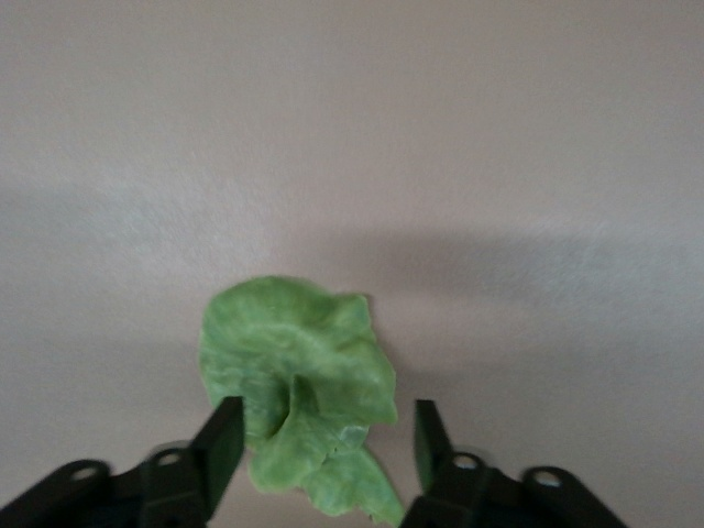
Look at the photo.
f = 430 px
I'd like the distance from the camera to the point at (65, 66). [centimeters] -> 20.7 centimeters
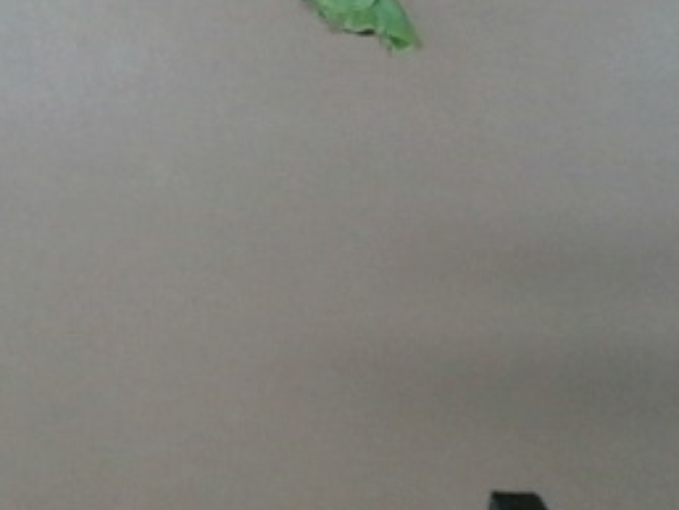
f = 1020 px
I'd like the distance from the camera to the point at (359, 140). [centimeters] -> 63.8 centimeters
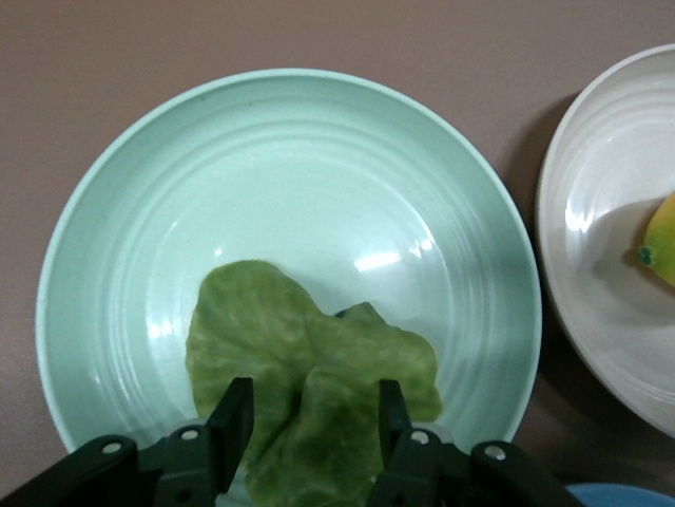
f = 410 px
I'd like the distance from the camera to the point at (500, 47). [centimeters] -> 22.2 centimeters
